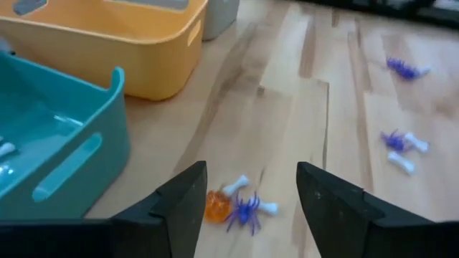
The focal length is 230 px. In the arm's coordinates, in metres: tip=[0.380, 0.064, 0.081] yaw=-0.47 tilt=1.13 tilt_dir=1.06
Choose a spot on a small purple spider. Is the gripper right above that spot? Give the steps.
Small purple spider: at (394, 140)
Where the gripper would land: (236, 238)
Gap right in the picture ≈ 0.171 m
Gap up in the picture ≈ 0.103 m
Picture right, in the arm's axes = (cos(yaw), sin(yaw)) = (cos(-0.47), sin(-0.47)) = (0.892, -0.453)
Picture up, in the arm's axes = (-sin(yaw), cos(yaw)) = (0.453, 0.892)
Move = gap right × picture right + gap up × picture up = 0.171 × (0.892, -0.453) + 0.103 × (0.453, 0.892) = (0.199, 0.014) m
Goal = tip + move = (0.380, 0.064) + (0.199, 0.014) = (0.579, 0.078) m
Distance to move = √(0.199² + 0.014²) = 0.199 m
Lined up (within 0.02 m)? 0.199 ≥ 0.02, so no
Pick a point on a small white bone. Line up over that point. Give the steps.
Small white bone: at (396, 158)
Where the gripper would land: (236, 238)
Gap right in the picture ≈ 0.160 m
Gap up in the picture ≈ 0.078 m
Picture right, in the arm's axes = (cos(yaw), sin(yaw)) = (cos(-0.47), sin(-0.47)) = (0.892, -0.453)
Picture up, in the arm's axes = (-sin(yaw), cos(yaw)) = (0.453, 0.892)
Move = gap right × picture right + gap up × picture up = 0.160 × (0.892, -0.453) + 0.078 × (0.453, 0.892) = (0.178, -0.003) m
Goal = tip + move = (0.380, 0.064) + (0.178, -0.003) = (0.558, 0.061) m
Distance to move = √(0.178² + (-0.003)²) = 0.178 m
Lined up before moving (within 0.02 m)? 0.178 ≥ 0.02, so no
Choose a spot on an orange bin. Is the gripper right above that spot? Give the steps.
Orange bin: at (84, 36)
Where the gripper would land: (236, 238)
Gap right in the picture ≈ -0.135 m
Gap up in the picture ≈ 0.131 m
Picture right, in the arm's axes = (cos(yaw), sin(yaw)) = (cos(-0.47), sin(-0.47)) = (0.892, -0.453)
Picture up, in the arm's axes = (-sin(yaw), cos(yaw)) = (0.453, 0.892)
Move = gap right × picture right + gap up × picture up = -0.135 × (0.892, -0.453) + 0.131 × (0.453, 0.892) = (-0.061, 0.178) m
Goal = tip + move = (0.380, 0.064) + (-0.061, 0.178) = (0.319, 0.242) m
Distance to move = √((-0.061)² + 0.178²) = 0.188 m
Lined up (within 0.02 m)? 0.188 ≥ 0.02, so no
